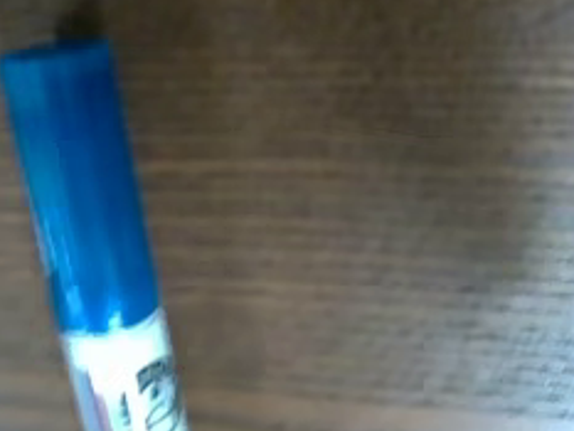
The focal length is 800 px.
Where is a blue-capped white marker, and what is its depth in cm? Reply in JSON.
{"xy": [60, 80], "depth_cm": 10.0}
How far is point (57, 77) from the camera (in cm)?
10.0
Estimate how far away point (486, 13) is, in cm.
10.3
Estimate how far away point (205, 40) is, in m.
0.109
